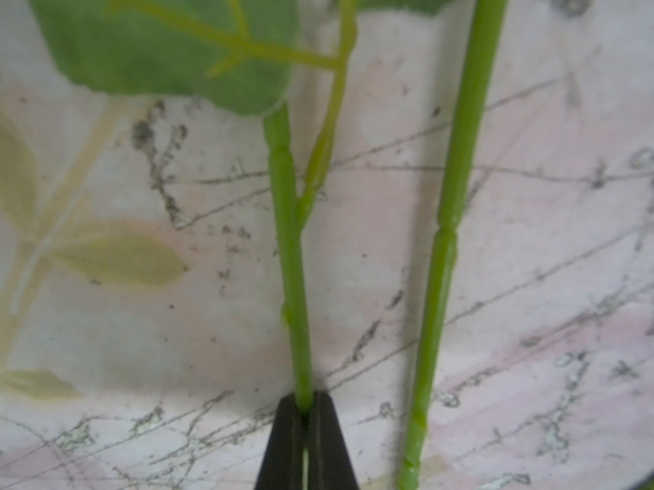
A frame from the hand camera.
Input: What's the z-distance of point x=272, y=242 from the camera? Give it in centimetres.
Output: Around 7 centimetres
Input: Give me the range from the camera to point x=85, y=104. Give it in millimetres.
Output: Around 58 millimetres
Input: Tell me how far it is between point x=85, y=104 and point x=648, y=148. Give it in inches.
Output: Around 4 inches
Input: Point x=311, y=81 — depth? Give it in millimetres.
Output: Around 60 millimetres
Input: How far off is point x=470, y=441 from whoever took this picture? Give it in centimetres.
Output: Around 11 centimetres
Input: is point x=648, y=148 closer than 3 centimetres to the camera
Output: No
